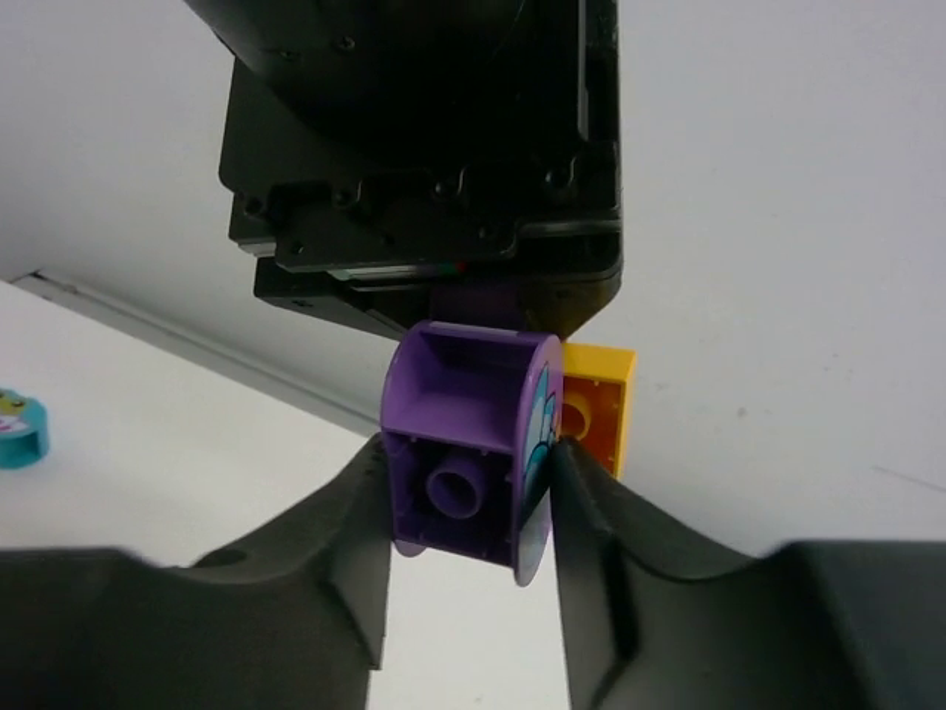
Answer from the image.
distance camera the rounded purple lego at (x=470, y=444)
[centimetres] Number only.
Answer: 11.3
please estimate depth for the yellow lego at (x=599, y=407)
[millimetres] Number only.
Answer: 158
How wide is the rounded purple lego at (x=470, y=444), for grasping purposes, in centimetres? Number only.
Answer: 3.7
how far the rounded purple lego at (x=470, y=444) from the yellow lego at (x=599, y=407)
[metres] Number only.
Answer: 0.056
